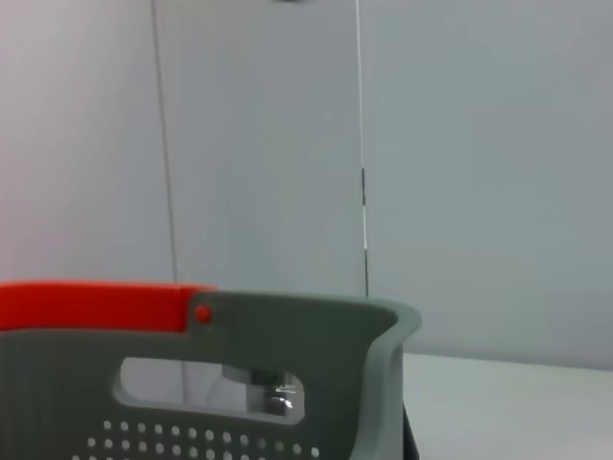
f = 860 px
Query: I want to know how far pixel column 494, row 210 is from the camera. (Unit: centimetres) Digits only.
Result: 91.8
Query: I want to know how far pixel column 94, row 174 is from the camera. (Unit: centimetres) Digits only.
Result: 56.6
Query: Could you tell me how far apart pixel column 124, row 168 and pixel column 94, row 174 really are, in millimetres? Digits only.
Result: 30
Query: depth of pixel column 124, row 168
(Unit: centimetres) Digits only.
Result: 59.3
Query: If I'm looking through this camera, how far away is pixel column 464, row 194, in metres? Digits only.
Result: 0.931
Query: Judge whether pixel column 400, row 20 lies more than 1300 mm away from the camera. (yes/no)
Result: No
